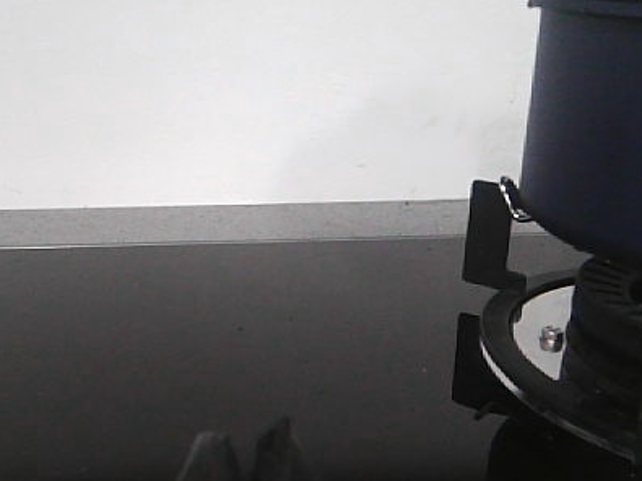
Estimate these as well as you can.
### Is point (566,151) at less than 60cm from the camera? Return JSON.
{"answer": true}

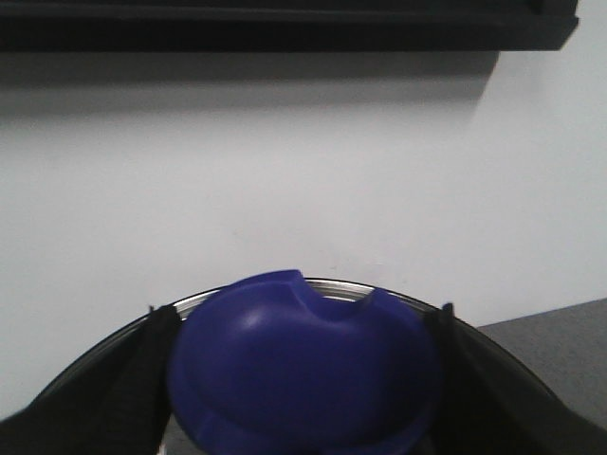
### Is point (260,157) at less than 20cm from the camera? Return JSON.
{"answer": false}

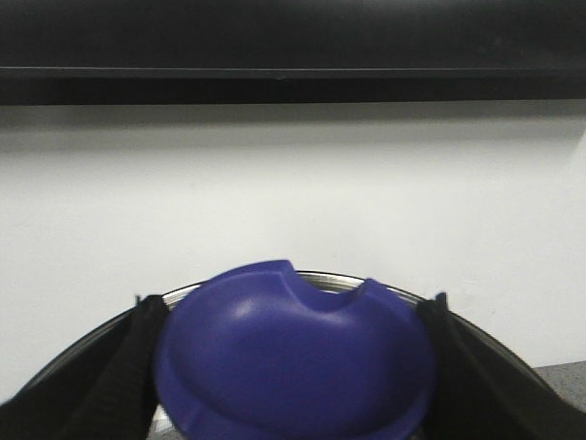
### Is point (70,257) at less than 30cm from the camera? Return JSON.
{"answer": false}

